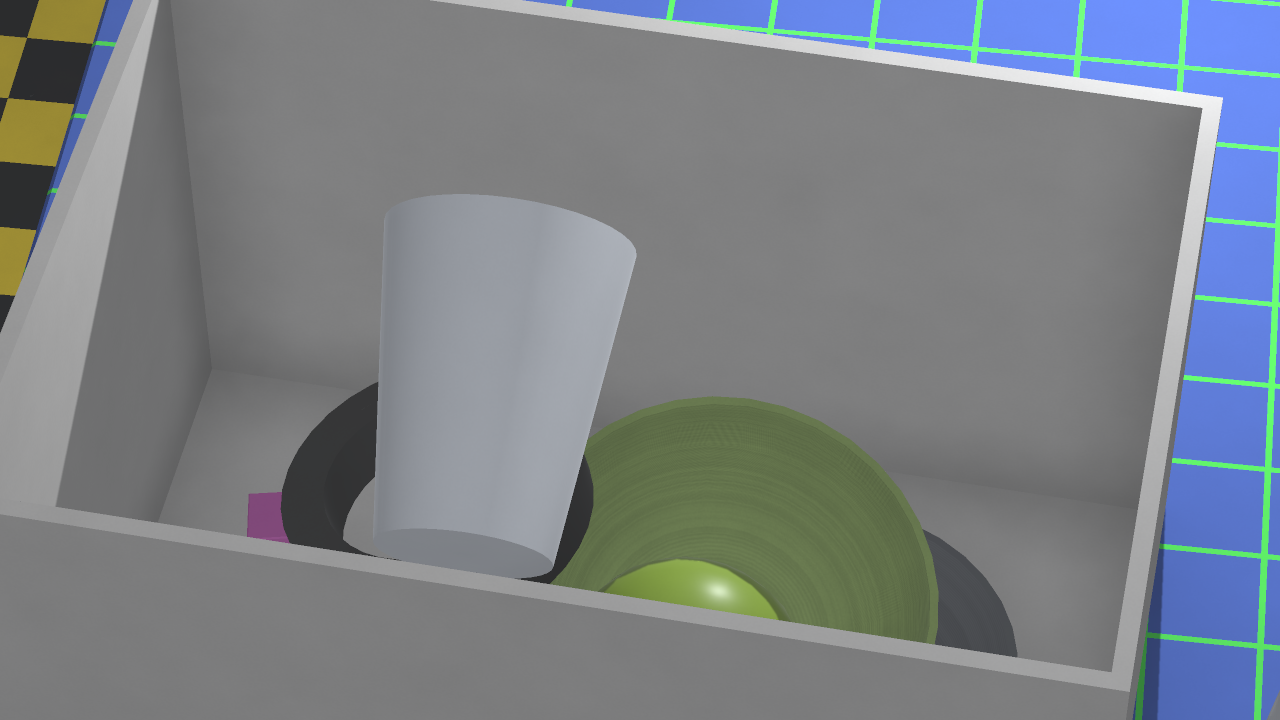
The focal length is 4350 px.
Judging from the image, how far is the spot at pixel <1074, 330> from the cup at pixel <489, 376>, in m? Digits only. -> 0.26
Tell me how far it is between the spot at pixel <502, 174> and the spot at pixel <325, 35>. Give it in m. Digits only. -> 0.09
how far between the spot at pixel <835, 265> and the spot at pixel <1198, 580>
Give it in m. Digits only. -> 0.19
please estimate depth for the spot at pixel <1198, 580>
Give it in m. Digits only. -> 1.63
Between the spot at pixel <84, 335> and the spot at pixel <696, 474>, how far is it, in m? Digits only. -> 0.23
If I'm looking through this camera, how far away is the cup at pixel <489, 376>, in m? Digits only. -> 1.43
